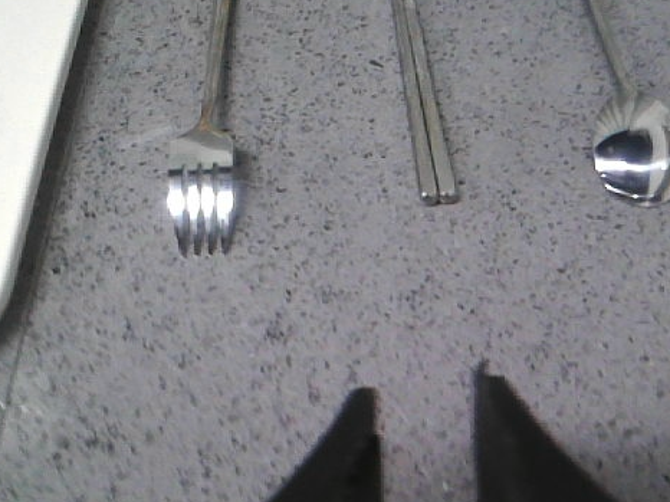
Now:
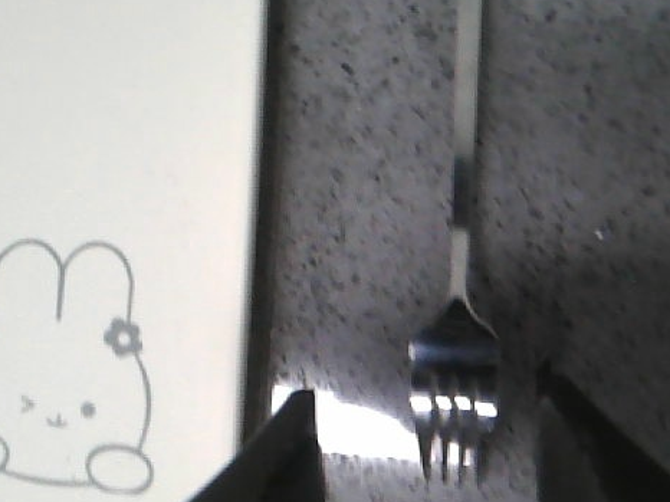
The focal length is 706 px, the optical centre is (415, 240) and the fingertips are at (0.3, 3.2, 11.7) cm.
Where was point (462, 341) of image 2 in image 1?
[206, 144]
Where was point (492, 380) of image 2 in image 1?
[229, 176]
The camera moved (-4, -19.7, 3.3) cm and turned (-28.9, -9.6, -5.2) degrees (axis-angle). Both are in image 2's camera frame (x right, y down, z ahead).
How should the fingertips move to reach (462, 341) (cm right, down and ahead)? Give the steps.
Match in image 1: (206, 144)
Lens distortion: small
Corrected for the turn = (206, 144) rotated by (28.9, 9.6, 5.2) degrees = (328, -291)
Shift in y = -291 - 341 = -632 px
Pixels from centre = -291 - 240 = -531 px
Depth = (focal length · move down - pixels from centre · move ahead) / shift = (706 · (-19.7) - (-531) · 3.3) / (-632) = (-13908.2 - (-1752.3)) / (-632) = -12155.9 / (-632) = 19.2 cm
Right of the camera = (x - centre x) · depth / focal length = (462 - 415) · 19.2 / 706 = 1.3 cm
Down from the camera = (y - centre y) · depth / focal length = (341 - 240) · 19.2 / 706 = 2.7 cm
Offset = (right, down, depth) - fingertips = (1.3, 2.7, 19.2) - (0.3, 3.2, 11.7) = (1.0, -0.5, 7.5) cm
Between the fingers? no
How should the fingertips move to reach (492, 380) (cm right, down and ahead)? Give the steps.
Match in image 1: (229, 176)
Lens distortion: small
Corrected for the turn = (229, 176) rotated by (28.9, 9.6, 5.2) degrees = (355, -244)
Shift in y = -244 - 380 = -624 px
Pixels from centre = -244 - 240 = -484 px
Depth = (focal length · move down - pixels from centre · move ahead) / shift = (706 · (-19.7) - (-484) · 3.3) / (-624) = (-13908.2 - (-1597.2)) / (-624) = -12311 / (-624) = 19.7 cm
Right of the camera = (x - centre x) · depth / focal length = (492 - 415) · 19.7 / 706 = 2.1 cm
Down from the camera = (y - centre y) · depth / focal length = (380 - 240) · 19.7 / 706 = 3.9 cm
Offset = (right, down, depth) - fingertips = (2.1, 3.9, 19.7) - (0.3, 3.2, 11.7) = (1.8, 0.7, 8.0) cm
Between the fingers? no
